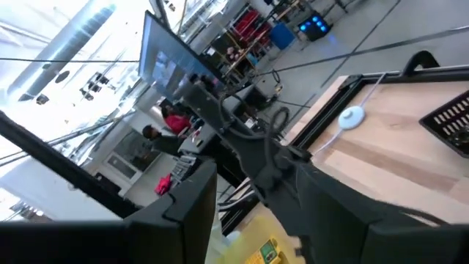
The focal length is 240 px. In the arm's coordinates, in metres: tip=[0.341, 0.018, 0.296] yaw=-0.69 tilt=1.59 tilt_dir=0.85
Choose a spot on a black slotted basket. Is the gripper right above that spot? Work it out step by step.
Black slotted basket: pixel (443, 122)
Going straight down, the gripper lands: below the image
Gap right in the image ≈ 0.189 m
Gap up in the image ≈ 0.272 m
Image right, in the arm's axes = (cos(yaw), sin(yaw)) = (cos(-0.69), sin(-0.69)) = (0.771, -0.637)
Image up, in the arm's axes = (-sin(yaw), cos(yaw)) = (0.637, 0.771)
Move = gap right * image right + gap up * image up = 0.189 * (0.771, -0.637) + 0.272 * (0.637, 0.771) = (0.319, 0.089) m
Target = tip + move = (0.341, 0.018) + (0.319, 0.089) = (0.660, 0.107) m
Length of the move = sqrt(0.319^2 + 0.089^2) = 0.331 m
Lined up (within 0.02 m)? 0.331 >= 0.02, so no
